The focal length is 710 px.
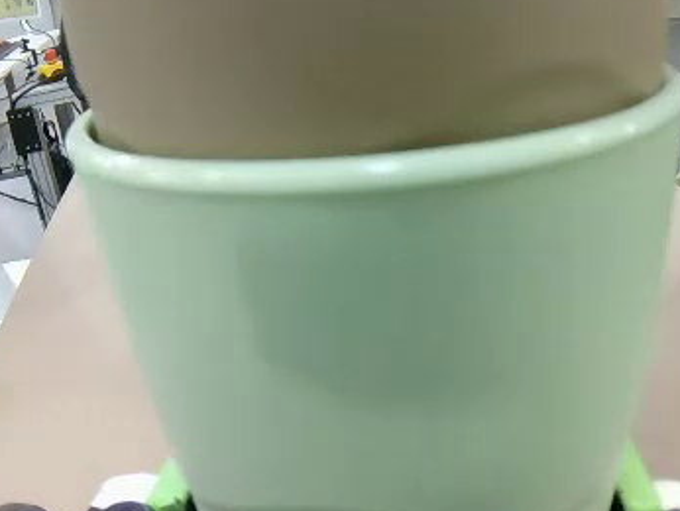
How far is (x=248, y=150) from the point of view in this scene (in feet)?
0.203

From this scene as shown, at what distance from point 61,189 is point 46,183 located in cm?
17.8

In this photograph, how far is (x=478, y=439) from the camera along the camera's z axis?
73 millimetres

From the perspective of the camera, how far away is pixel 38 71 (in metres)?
2.263

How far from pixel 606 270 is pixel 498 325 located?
0.042 ft

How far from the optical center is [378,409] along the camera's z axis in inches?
2.78

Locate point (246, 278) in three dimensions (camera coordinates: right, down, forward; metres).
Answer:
(-0.009, 0.002, 0.065)

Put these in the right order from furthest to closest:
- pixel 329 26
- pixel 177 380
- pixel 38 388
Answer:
pixel 38 388 > pixel 177 380 > pixel 329 26

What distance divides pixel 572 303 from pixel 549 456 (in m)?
0.021

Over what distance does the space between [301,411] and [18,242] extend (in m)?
2.428

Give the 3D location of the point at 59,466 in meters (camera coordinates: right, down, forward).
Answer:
(-0.163, 0.125, 0.379)

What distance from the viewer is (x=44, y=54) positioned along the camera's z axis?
2.532 m

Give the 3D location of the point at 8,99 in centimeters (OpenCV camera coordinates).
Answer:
(-115.9, -52.5, 222.9)

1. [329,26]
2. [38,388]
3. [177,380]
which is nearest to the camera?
[329,26]

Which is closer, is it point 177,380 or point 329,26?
point 329,26

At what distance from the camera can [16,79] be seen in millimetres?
2326

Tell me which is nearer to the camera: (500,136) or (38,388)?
(500,136)

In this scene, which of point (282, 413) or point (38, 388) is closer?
point (282, 413)

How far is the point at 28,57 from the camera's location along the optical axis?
2.468 m

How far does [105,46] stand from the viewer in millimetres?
65

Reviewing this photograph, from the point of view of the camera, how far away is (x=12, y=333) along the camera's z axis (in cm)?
52.0
